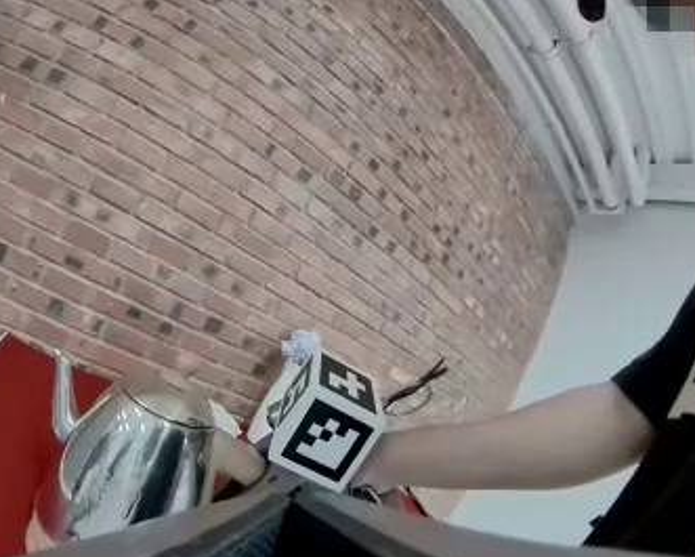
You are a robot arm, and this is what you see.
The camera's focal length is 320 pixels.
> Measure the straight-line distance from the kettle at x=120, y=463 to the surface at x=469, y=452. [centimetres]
28
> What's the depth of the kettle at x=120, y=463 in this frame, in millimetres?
178
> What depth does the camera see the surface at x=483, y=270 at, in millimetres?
1416
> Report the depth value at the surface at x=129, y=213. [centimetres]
62
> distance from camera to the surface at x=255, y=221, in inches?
32
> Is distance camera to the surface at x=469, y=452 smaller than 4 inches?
Nope.
